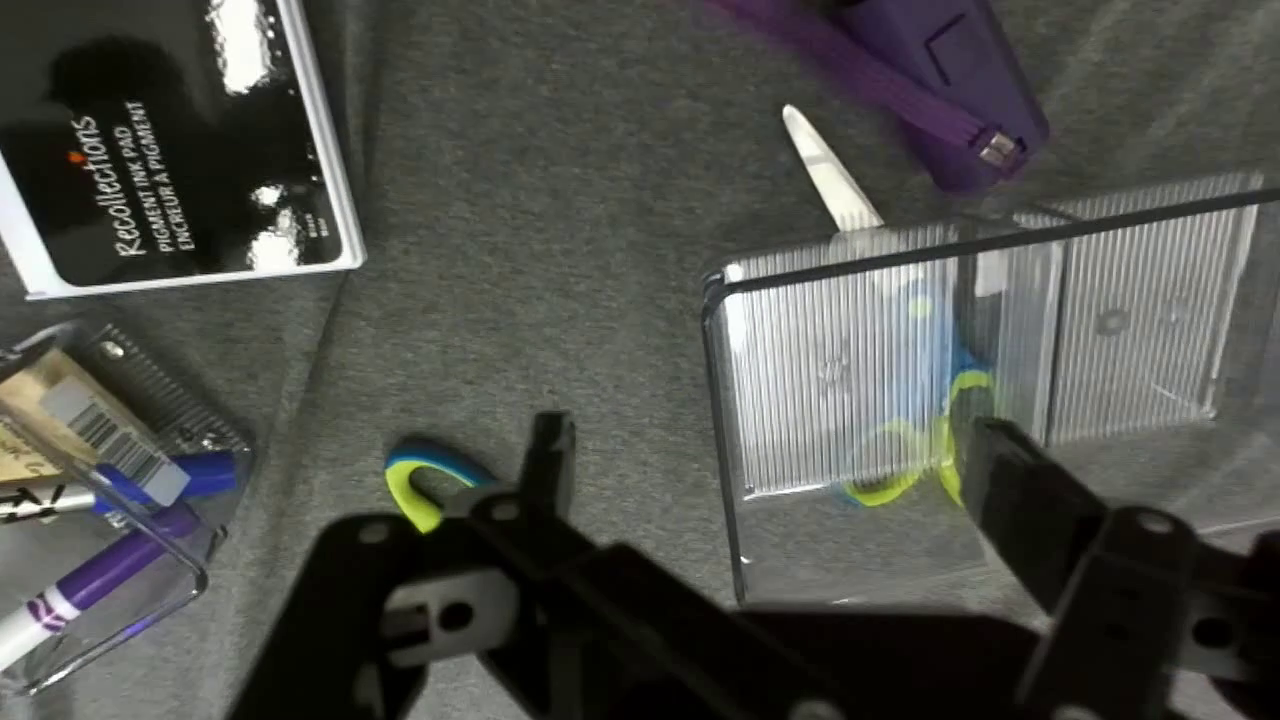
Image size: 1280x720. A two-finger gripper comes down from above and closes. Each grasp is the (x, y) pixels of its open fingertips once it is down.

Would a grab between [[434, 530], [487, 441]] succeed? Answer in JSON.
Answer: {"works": true}

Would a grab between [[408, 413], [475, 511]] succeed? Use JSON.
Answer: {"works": true}

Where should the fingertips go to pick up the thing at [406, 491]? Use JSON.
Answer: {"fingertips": [[378, 529], [481, 412]]}

